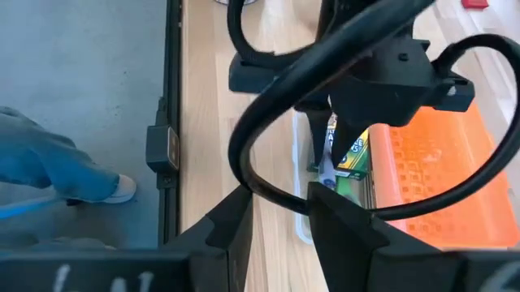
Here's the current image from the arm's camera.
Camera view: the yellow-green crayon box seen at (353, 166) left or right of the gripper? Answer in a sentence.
Relative to the end effector, the yellow-green crayon box seen at (353, 166) falls on the right.
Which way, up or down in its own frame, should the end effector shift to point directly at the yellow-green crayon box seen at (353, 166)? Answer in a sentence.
In gripper coordinates, the vertical direction toward the yellow-green crayon box seen at (353, 166) is down.
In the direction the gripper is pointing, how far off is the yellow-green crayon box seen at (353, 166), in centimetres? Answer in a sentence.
The forward offset of the yellow-green crayon box seen at (353, 166) from the gripper's fingertips along the gripper's axis is 20.2 cm.
